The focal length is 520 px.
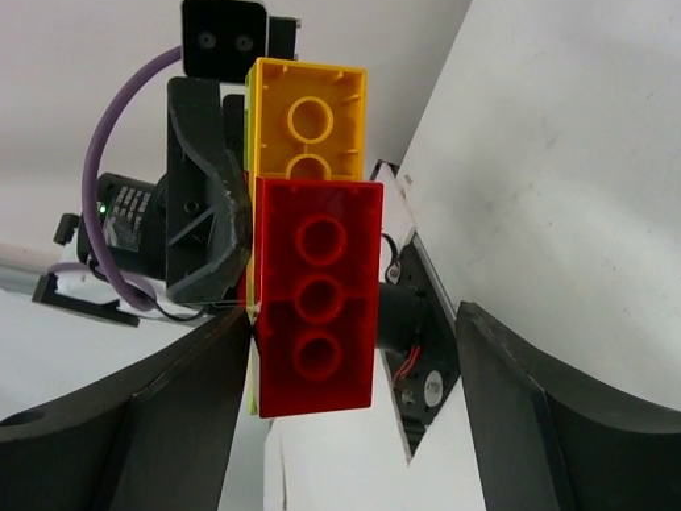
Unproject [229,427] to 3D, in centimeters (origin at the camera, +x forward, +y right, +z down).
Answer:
(13.0, -2.7, 4.2)

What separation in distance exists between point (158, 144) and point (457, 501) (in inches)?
21.65

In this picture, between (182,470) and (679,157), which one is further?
(679,157)

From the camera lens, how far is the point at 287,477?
0.822 metres

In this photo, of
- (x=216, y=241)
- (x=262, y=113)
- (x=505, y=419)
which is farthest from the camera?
(x=216, y=241)

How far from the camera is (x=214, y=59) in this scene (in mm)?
268

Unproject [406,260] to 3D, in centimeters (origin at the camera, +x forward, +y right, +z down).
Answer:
(55.9, 7.1, 0.5)

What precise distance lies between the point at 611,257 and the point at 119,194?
11.09 inches

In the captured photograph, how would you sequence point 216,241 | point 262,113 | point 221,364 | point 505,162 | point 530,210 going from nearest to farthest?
point 221,364
point 262,113
point 216,241
point 530,210
point 505,162

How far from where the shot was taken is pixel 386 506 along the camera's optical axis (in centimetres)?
47.4

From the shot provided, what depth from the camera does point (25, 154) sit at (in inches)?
26.25

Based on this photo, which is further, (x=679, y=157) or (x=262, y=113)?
(x=679, y=157)

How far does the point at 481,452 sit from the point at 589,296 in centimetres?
20.8

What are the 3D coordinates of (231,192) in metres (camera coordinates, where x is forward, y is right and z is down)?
(0.165, -0.034, -0.020)

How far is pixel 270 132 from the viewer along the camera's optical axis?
0.149 meters

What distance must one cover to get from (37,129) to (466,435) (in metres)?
0.611

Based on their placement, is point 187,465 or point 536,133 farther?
point 536,133

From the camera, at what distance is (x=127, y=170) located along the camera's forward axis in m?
0.696

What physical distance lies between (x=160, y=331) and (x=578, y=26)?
718 millimetres

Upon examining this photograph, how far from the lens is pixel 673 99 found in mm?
267

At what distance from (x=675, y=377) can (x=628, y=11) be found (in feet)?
0.759

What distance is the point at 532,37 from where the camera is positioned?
425mm

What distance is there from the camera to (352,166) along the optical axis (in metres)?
0.155
